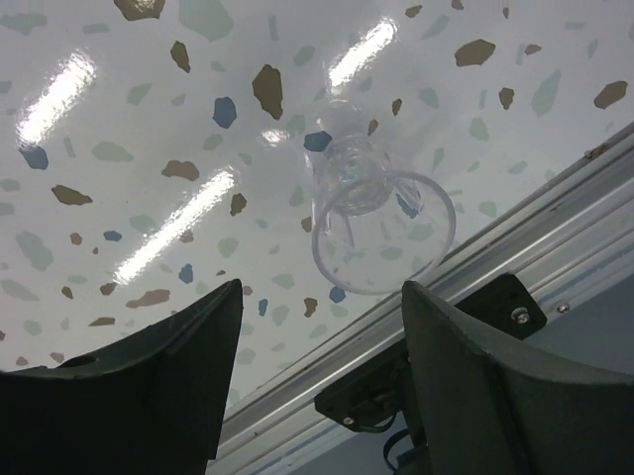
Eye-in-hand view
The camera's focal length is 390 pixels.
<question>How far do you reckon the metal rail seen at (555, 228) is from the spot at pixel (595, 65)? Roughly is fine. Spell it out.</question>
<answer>four inches</answer>
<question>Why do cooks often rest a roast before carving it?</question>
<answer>Resting helps the meat keep more of its juices when it is cut.</answer>
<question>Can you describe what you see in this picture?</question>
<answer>A clear, cup-like container sits on a shiny speckled surface near a metal edge, with my two dark gripper fingers in the foreground.</answer>
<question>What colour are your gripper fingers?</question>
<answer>My gripper fingers are black.</answer>
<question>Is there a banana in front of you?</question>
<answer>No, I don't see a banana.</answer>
